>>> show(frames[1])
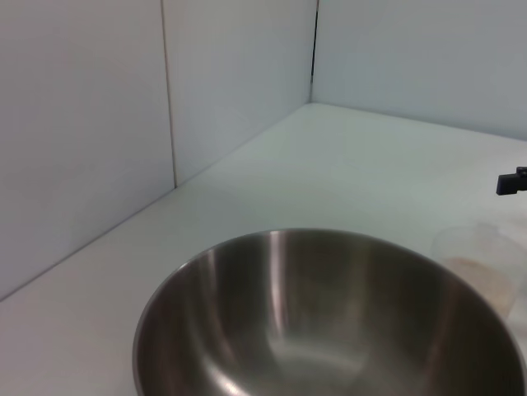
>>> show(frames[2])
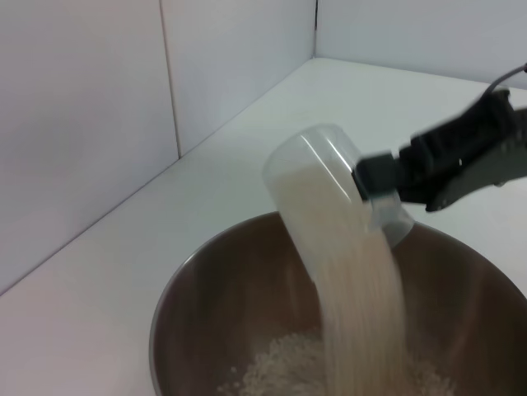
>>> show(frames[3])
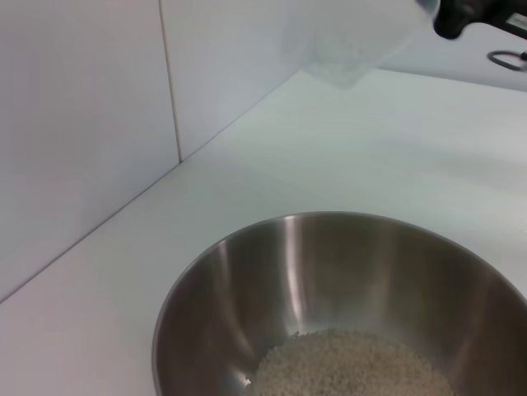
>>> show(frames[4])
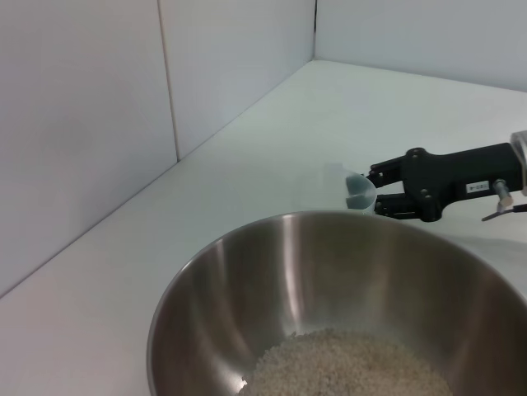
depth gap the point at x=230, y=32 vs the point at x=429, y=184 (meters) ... 0.190
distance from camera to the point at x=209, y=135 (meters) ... 0.645
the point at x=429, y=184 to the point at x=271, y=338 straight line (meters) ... 0.184
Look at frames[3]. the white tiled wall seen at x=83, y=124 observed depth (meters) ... 0.450
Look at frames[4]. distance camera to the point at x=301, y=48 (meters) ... 0.818
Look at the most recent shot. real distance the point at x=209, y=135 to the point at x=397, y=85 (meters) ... 0.319
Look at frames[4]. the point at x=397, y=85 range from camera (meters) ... 0.774
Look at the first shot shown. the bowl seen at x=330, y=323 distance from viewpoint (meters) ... 0.397
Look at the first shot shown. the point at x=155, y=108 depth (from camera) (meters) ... 0.545
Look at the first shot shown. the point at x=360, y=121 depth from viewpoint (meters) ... 0.833
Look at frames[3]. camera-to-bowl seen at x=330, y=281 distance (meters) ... 0.389
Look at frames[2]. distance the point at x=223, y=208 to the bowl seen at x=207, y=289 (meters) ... 0.191
